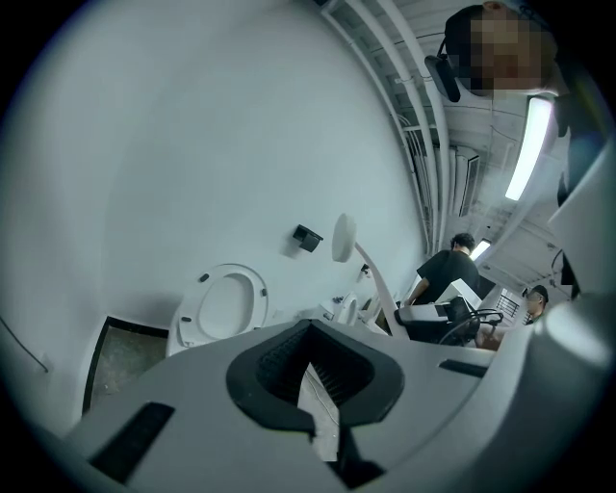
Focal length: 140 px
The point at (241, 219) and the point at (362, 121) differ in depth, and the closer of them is the point at (241, 219).
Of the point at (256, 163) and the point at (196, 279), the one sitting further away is the point at (256, 163).
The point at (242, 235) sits 0.77 m from the camera.
